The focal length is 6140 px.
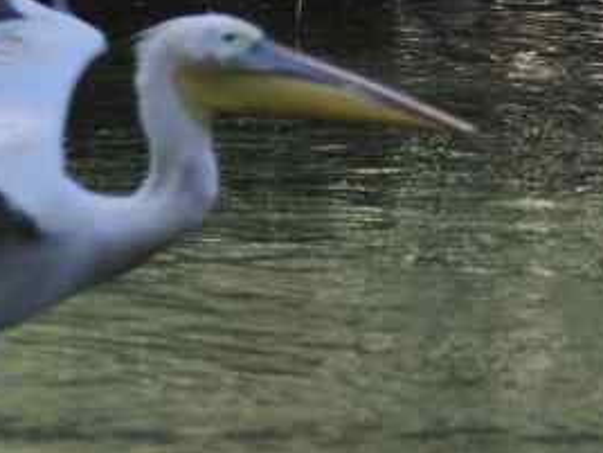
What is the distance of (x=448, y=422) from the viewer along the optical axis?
13188mm

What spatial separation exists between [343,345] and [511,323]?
810mm

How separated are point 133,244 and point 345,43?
1709 cm

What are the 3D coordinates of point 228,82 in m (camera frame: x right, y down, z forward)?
(-0.15, -0.31, 13.01)

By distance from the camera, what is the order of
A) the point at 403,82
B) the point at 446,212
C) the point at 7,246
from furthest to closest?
the point at 403,82, the point at 446,212, the point at 7,246

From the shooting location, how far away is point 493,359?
14.6 m

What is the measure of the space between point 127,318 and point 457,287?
4.50ft

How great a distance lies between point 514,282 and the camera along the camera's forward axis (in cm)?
1675

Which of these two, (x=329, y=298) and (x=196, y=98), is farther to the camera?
(x=329, y=298)

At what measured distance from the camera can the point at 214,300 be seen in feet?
52.8

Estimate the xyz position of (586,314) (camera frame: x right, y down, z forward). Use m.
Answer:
(0.73, 0.23, 15.82)

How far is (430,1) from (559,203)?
14192mm

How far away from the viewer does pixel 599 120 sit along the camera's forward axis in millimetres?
24325

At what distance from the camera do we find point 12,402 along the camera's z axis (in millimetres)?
13588

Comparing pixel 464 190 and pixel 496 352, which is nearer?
pixel 496 352

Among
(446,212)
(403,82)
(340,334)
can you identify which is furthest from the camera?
(403,82)

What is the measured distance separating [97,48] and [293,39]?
16371mm

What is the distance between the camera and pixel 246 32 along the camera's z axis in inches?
513

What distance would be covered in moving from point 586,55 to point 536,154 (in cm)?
675

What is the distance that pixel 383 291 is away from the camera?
1643cm

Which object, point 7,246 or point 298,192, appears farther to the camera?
point 298,192

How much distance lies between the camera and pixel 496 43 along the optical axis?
29.9m

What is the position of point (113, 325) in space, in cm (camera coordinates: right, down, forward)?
(-47, 25, 1531)
